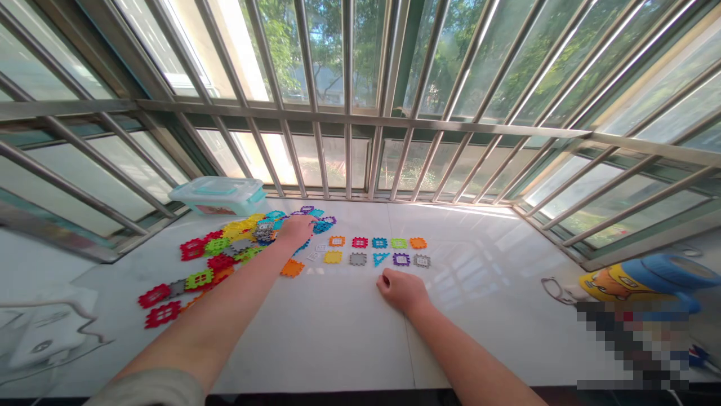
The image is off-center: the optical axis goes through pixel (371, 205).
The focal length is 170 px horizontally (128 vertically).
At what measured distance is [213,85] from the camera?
4.773 feet

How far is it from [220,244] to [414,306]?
1.967 feet

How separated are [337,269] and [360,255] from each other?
87 millimetres

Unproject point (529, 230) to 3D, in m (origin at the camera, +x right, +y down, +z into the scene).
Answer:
(0.716, 0.149, 0.789)

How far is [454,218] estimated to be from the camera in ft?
3.05

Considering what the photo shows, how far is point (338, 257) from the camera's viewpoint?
1.757 ft

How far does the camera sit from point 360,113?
1.809 ft

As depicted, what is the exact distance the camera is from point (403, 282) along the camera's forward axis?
42.0 centimetres

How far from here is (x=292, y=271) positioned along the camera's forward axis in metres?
0.49

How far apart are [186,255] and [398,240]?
2.124 feet

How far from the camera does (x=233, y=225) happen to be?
610 millimetres

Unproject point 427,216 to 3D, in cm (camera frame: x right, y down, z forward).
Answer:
(29.5, 7.6, 92.1)

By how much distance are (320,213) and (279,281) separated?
0.35 metres

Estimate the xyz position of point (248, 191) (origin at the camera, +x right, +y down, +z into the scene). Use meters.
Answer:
(-0.447, -0.068, 0.634)

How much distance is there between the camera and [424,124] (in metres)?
0.54

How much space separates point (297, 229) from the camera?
0.48m
